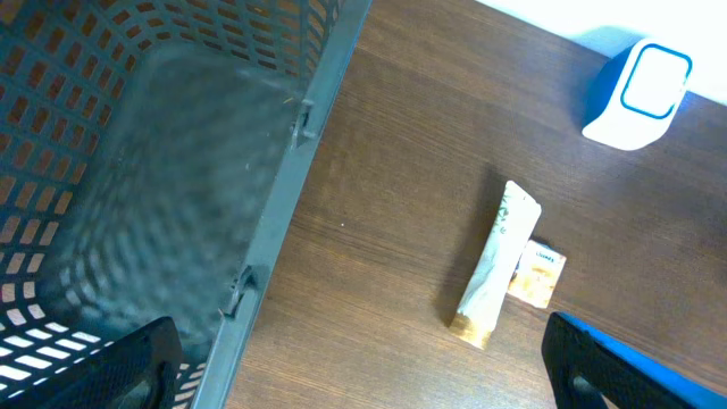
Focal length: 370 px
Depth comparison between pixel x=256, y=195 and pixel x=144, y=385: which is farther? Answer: Pixel x=256, y=195
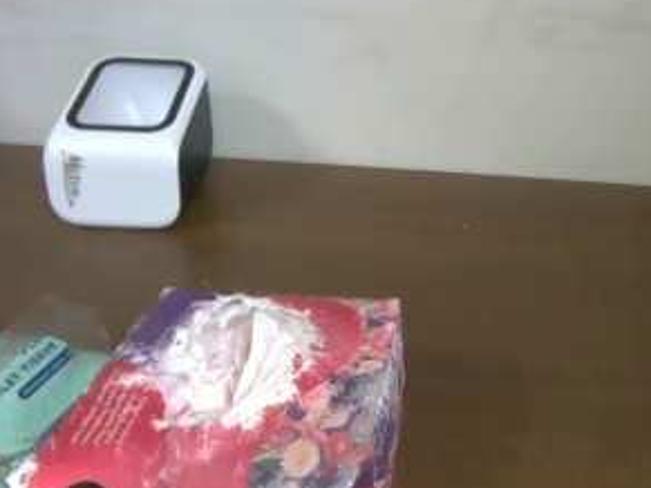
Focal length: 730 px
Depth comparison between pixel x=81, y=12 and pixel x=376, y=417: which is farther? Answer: Pixel x=81, y=12
